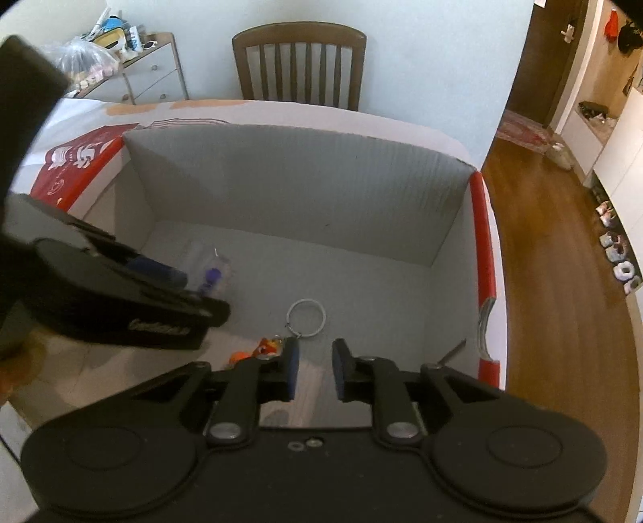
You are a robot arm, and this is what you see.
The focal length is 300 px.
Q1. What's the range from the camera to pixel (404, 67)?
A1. 80.0 cm.

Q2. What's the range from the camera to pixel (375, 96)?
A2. 92.6 cm.

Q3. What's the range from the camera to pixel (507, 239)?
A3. 122.7 cm.

